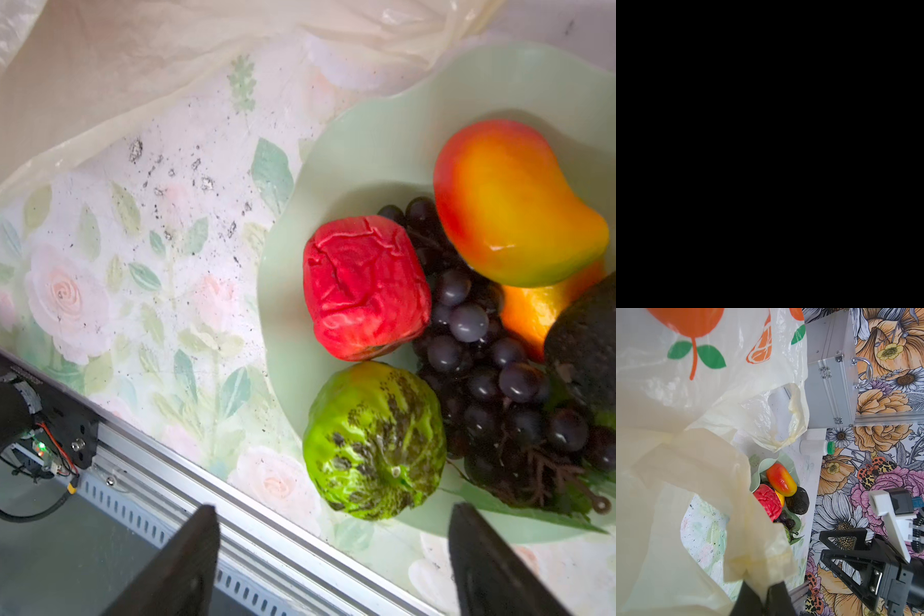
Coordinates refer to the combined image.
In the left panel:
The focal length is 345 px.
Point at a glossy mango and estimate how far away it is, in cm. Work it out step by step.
Location: (512, 208)
Edge pixels: (456, 133), (564, 280)
Apparent span = √((564 - 456)² + (280 - 133)²) = 182 px
Physical span ≈ 7.5 cm
Distance from the camera = focal length · physical span / apparent span = 345 · 7.5 / 182 = 14.2 cm
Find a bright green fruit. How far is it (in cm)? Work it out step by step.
Location: (374, 443)
Edge pixels: (308, 422), (445, 462)
Apparent span = √((445 - 308)² + (462 - 422)²) = 143 px
Physical span ≈ 6.7 cm
Distance from the camera = focal length · physical span / apparent span = 345 · 6.7 / 143 = 16.2 cm
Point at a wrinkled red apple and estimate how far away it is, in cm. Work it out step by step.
Location: (366, 288)
Edge pixels: (305, 303), (421, 269)
Apparent span = √((421 - 305)² + (303 - 269)²) = 121 px
Physical span ≈ 5.8 cm
Distance from the camera = focal length · physical span / apparent span = 345 · 5.8 / 121 = 16.5 cm
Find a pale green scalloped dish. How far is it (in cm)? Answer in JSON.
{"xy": [383, 149], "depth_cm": 17.6}
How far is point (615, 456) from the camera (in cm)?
15.2
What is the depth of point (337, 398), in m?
0.160
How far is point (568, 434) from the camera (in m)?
0.156
